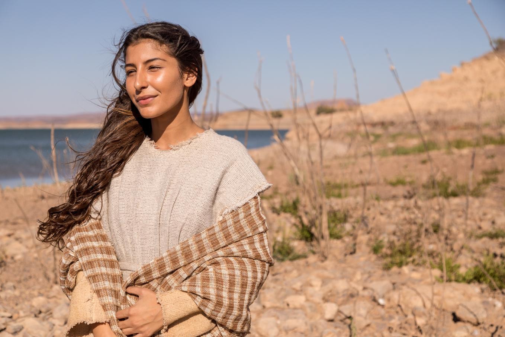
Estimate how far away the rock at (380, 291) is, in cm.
303.5
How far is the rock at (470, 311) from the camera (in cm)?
266.6
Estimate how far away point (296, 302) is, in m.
2.971
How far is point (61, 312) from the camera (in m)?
2.904
